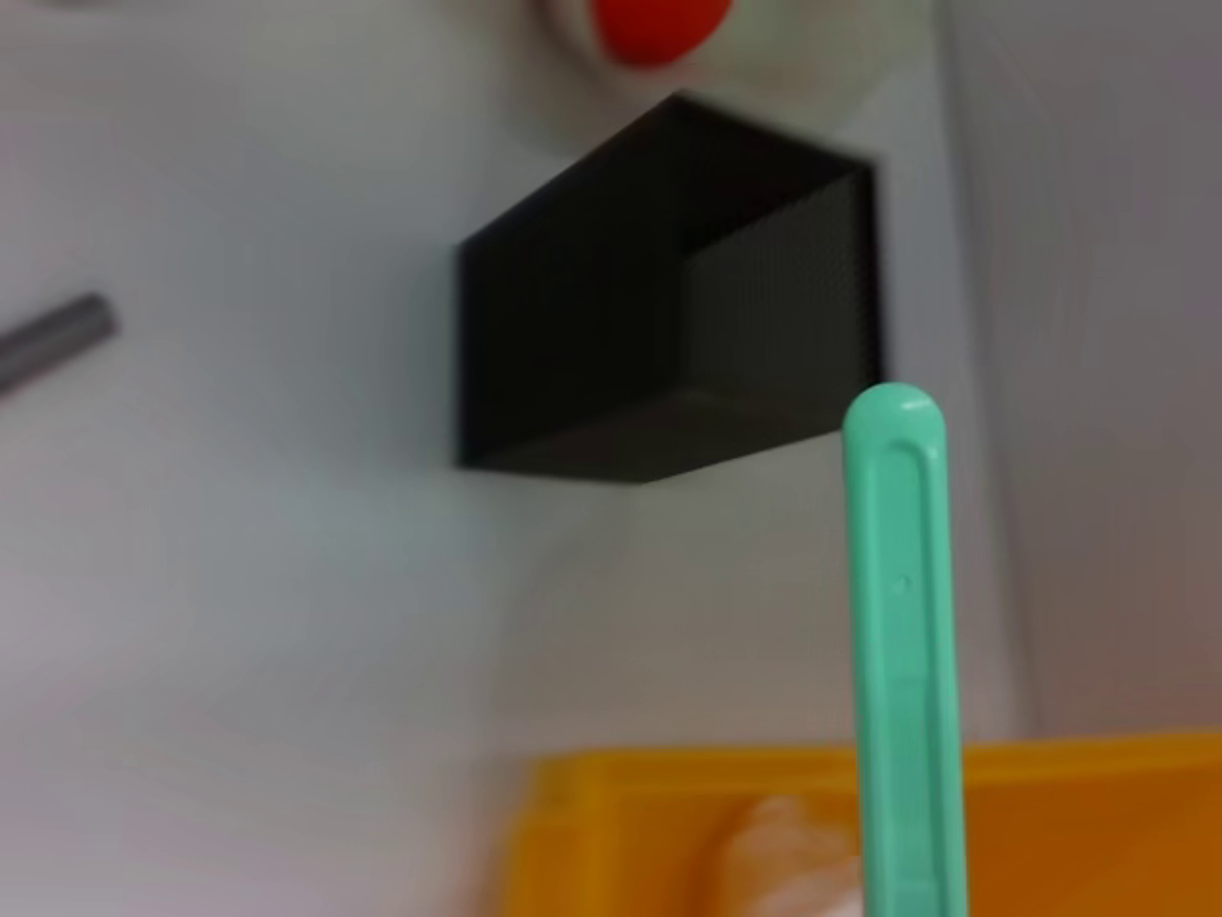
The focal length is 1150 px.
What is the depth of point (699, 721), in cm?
37.8
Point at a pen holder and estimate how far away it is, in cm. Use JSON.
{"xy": [671, 304], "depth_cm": 26.7}
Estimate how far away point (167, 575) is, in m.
0.29
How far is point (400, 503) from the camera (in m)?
0.33
